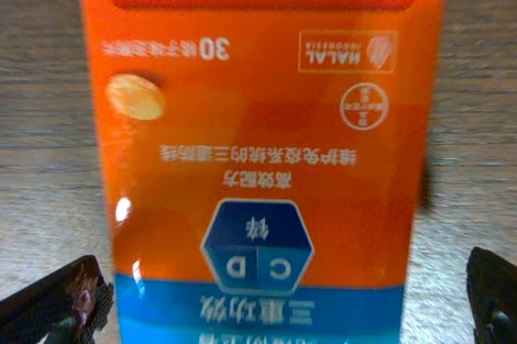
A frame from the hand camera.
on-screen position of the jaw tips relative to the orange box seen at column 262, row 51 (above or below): below
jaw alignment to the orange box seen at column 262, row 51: 0.00 m left, then 0.06 m up
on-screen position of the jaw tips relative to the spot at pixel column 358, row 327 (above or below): above
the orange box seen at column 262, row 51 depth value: 0.07 m
